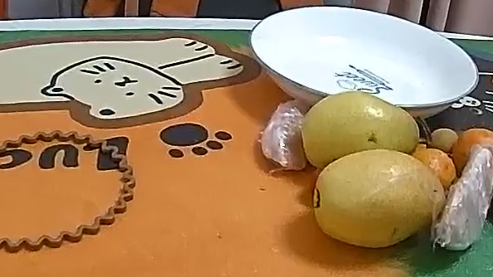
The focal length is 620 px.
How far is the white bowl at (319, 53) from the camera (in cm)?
57.0
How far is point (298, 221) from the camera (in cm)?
40.6
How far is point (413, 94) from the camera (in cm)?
56.3
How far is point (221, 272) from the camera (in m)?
0.36
